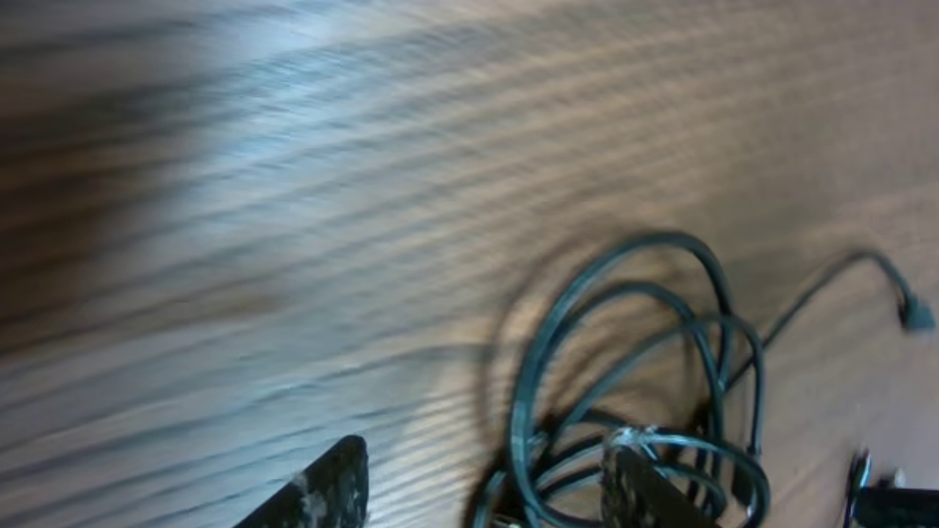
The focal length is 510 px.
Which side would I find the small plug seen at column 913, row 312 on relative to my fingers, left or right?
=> Right
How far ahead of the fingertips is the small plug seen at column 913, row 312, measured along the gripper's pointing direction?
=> ~8.5 in
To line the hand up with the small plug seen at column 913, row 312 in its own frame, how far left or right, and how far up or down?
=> 10.7 in to the right and 3.5 in down
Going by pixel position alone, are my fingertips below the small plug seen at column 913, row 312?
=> Yes
